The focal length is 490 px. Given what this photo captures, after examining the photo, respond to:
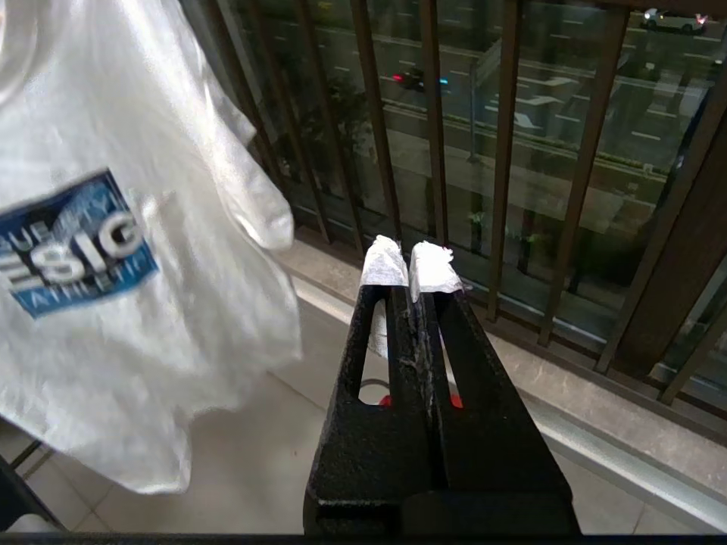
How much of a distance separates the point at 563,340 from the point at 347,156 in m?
0.62

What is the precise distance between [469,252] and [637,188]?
40.4 cm

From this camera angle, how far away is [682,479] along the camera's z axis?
0.89 metres

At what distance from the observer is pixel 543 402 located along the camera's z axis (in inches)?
40.35

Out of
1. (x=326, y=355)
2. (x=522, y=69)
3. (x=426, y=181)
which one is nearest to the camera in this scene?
(x=522, y=69)

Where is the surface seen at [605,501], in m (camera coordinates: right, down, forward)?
(0.546, 0.517, 1.091)

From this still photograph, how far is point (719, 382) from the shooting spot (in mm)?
866

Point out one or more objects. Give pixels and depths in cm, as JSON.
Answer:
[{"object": "railing", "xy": [499, 152], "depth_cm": 81.2}]

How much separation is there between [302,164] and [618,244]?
73.1cm

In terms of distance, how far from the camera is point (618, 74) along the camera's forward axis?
61.3cm

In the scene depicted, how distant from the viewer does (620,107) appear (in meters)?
0.64

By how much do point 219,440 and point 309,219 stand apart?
68.9 cm

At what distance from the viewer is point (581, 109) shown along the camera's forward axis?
0.68m

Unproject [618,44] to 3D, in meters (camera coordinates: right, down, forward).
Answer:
(0.305, -0.274, 0.579)

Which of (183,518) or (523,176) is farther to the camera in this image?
(183,518)

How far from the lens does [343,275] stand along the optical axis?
1360mm

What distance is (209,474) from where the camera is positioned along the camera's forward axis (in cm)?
133.7

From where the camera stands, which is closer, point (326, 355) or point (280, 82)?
point (280, 82)
